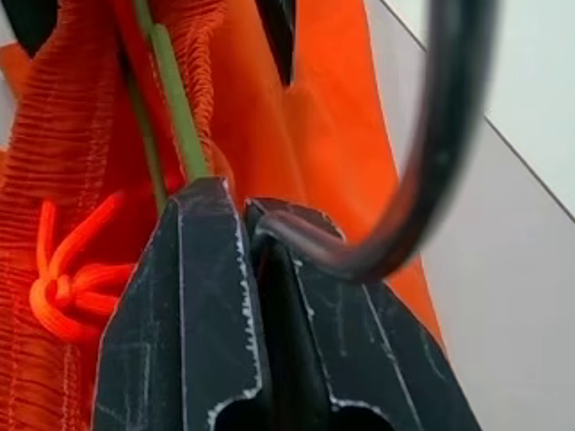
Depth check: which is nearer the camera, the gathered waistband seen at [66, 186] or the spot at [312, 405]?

The spot at [312, 405].

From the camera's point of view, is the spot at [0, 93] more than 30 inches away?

No.

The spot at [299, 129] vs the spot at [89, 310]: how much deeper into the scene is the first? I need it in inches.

5.7 inches.

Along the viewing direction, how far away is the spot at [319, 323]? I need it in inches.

2.6 inches.

